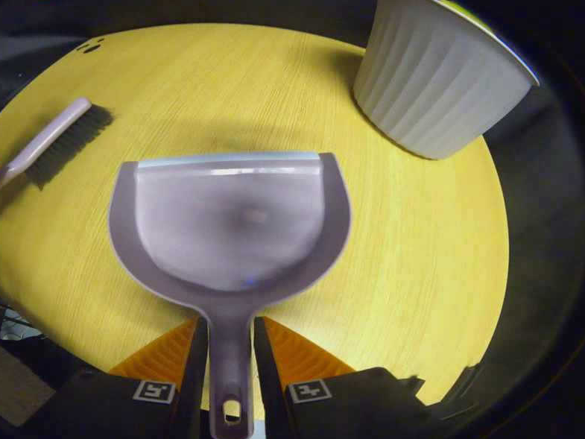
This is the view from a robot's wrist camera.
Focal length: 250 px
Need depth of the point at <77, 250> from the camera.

Depth: 14.5 centimetres.

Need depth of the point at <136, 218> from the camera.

Depth: 15.5 centimetres.

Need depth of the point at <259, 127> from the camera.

Depth: 21.0 centimetres.

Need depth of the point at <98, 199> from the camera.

Depth: 16.1 centimetres.

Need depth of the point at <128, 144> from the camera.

Depth: 18.2 centimetres.

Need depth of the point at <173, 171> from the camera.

Depth: 16.0 centimetres.

